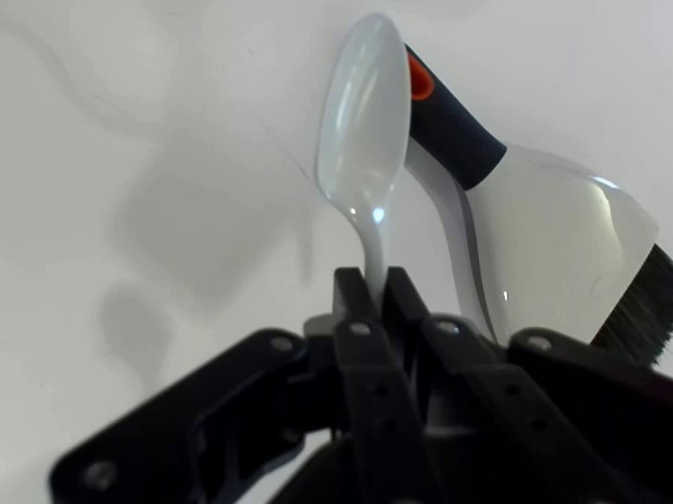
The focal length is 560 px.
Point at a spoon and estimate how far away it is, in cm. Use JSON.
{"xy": [362, 145], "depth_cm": 18.6}
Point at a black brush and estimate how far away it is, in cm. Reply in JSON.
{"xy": [577, 275], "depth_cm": 34.2}
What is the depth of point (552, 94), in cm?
37.6
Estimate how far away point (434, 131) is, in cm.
31.9
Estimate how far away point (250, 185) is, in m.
0.309
